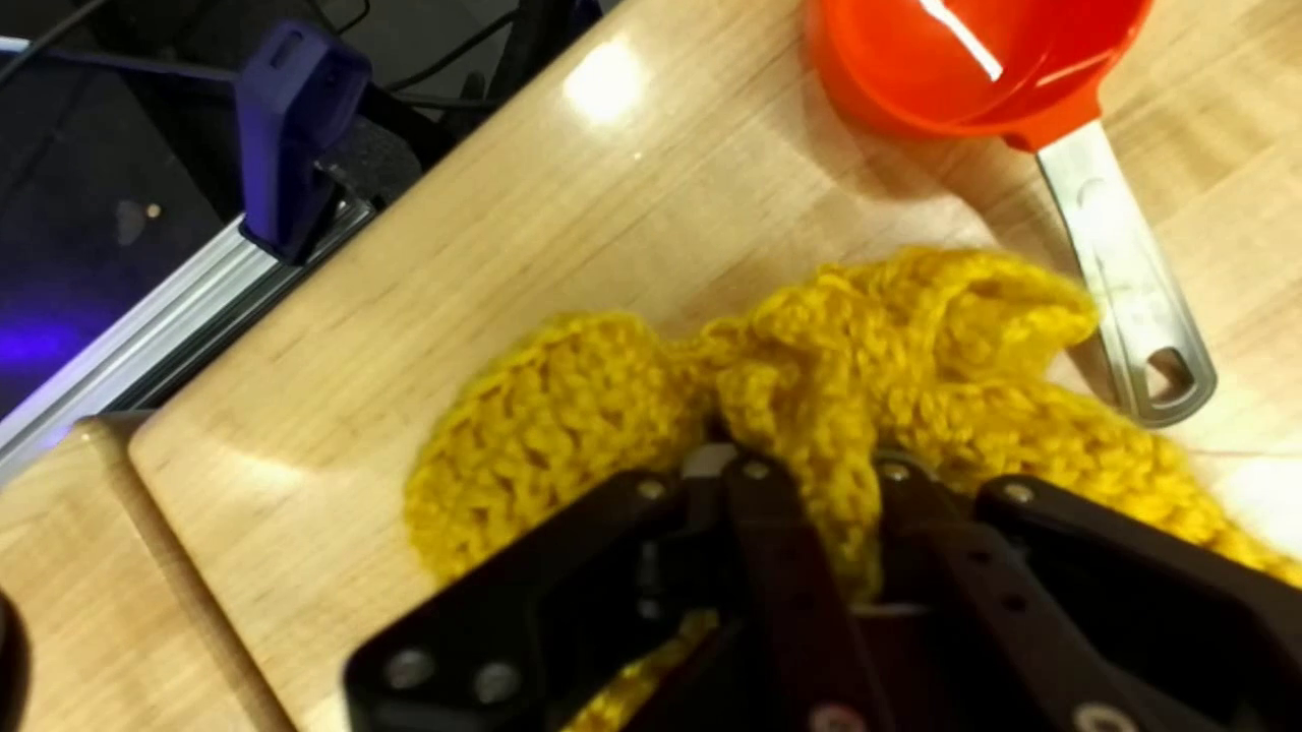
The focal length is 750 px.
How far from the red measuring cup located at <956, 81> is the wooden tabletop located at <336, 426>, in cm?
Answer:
My estimate is 18.3 centimeters.
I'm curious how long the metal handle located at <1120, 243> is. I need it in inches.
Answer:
It measures roughly 2.7 inches.
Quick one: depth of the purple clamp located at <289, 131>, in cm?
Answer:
Close to 24.0 centimeters.
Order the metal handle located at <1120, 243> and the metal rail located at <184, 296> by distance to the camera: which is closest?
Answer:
The metal handle is closer.
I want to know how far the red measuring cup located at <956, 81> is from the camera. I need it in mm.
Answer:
Maybe 173 millimeters.
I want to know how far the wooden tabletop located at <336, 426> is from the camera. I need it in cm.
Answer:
About 21.0 centimeters from the camera.
